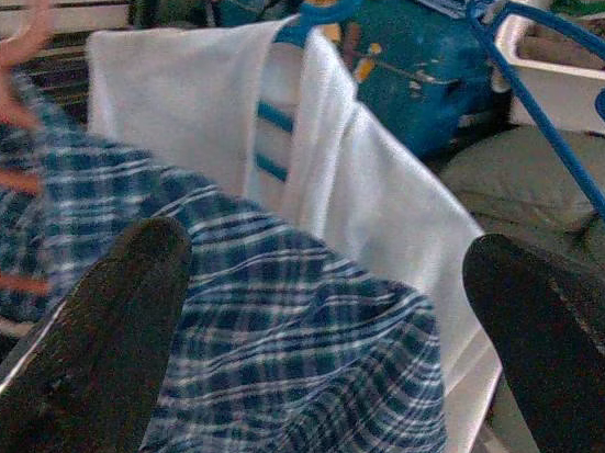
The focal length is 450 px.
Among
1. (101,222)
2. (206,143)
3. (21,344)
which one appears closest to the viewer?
(21,344)

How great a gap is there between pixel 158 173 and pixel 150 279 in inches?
4.88

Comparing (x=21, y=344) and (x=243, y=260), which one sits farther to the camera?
(x=243, y=260)

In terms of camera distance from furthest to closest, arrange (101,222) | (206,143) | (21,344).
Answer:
(206,143), (101,222), (21,344)

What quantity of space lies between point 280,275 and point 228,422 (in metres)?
0.089

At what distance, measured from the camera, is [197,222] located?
0.195m

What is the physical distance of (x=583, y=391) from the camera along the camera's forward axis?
6.5 centimetres

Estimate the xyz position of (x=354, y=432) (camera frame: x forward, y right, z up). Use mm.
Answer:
(233, 27, -108)

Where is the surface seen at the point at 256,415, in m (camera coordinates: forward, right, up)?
(0.227, -0.024, -0.096)

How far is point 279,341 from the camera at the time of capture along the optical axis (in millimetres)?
213

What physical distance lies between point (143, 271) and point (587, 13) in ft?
2.835

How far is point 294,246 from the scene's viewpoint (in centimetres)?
20.5

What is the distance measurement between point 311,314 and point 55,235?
4.62 inches

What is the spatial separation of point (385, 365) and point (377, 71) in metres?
0.624

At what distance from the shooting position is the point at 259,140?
29.0 centimetres

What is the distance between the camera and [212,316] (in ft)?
0.684

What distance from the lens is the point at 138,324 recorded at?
7.3 cm

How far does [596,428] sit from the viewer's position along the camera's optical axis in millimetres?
62

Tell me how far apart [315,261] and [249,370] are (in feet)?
0.207

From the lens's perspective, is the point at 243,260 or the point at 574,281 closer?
the point at 574,281

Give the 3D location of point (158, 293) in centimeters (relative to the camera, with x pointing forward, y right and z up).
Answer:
(8.1, -2.6, -1.2)

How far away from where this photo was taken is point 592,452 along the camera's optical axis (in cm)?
6.4
